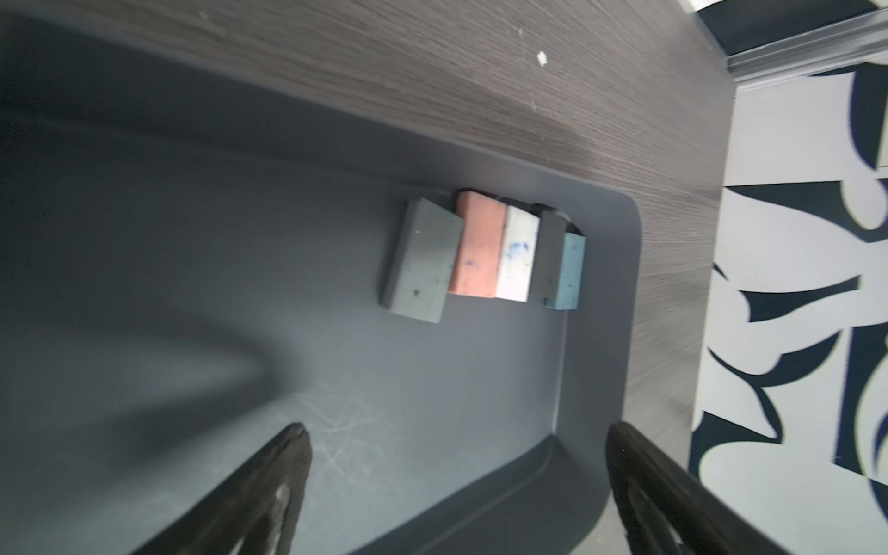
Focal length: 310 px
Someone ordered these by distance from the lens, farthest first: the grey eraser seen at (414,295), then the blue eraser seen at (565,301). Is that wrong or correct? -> Wrong
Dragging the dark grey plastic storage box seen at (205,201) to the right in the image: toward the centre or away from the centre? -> Toward the centre
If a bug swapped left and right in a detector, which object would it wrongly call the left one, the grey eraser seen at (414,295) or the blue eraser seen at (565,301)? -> The blue eraser
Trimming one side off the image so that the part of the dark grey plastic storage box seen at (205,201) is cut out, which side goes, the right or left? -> Left
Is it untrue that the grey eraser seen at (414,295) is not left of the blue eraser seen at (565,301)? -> Yes
